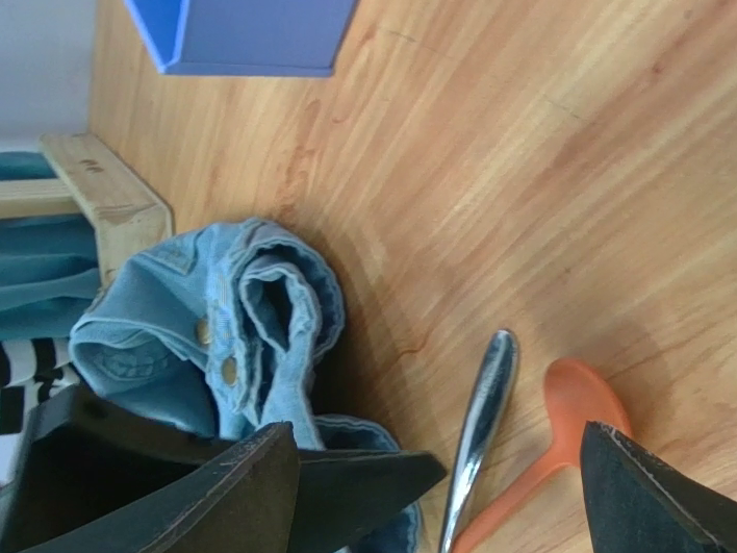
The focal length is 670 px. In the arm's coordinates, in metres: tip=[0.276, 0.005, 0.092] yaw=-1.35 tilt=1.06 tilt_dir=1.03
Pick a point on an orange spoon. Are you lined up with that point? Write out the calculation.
Orange spoon: pixel (579, 396)
Spot straight below the gripper: (652, 373)
Error right in the picture ~ -0.024 m
Error up in the picture ~ -0.012 m
Picture right, in the arm's axes = (cos(yaw), sin(yaw)) = (cos(-1.35), sin(-1.35)) = (0.219, -0.976)
Picture up, in the arm's axes = (-sin(yaw), cos(yaw)) = (0.976, 0.219)
Move = error right * picture right + error up * picture up = -0.024 * (0.219, -0.976) + (-0.012) * (0.976, 0.219) = (-0.017, 0.021) m
Target = tip + move = (0.276, 0.005) + (-0.017, 0.021) = (0.259, 0.026) m
Distance to move = sqrt((-0.017)**2 + 0.021**2) = 0.027 m
Lined up (within 0.02 m)? 0.027 >= 0.02, so no
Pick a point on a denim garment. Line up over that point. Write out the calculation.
Denim garment: pixel (162, 346)
Spot straight below the gripper: (652, 373)
Error right in the picture ~ -0.348 m
Error up in the picture ~ -0.047 m (as if seen from straight overhead; perspective puts the point's pixel above the landing spot)
Picture right, in the arm's axes = (cos(yaw), sin(yaw)) = (cos(-1.35), sin(-1.35)) = (0.219, -0.976)
Picture up, in the arm's axes = (-sin(yaw), cos(yaw)) = (0.976, 0.219)
Move = error right * picture right + error up * picture up = -0.348 * (0.219, -0.976) + (-0.047) * (0.976, 0.219) = (-0.122, 0.329) m
Target = tip + move = (0.276, 0.005) + (-0.122, 0.329) = (0.154, 0.334) m
Distance to move = sqrt((-0.122)**2 + 0.329**2) = 0.351 m
Lined up before moving (within 0.02 m)? 0.351 >= 0.02, so no
